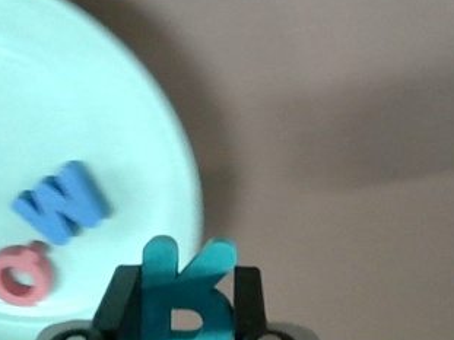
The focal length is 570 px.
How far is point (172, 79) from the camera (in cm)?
24.0
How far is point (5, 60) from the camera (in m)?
0.244
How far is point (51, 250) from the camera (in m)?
0.277
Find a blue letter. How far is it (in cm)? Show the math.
Location: (60, 202)
Edge pixels: (43, 180), (78, 232)
Size in pixels = sqrt((78 - 43)^2 + (232 - 180)^2) = 63 px
Actual size: about 3.0 cm
Distance from the camera = focal length * actual size / size in pixels = 570 * 3.0 / 63 = 27.1 cm
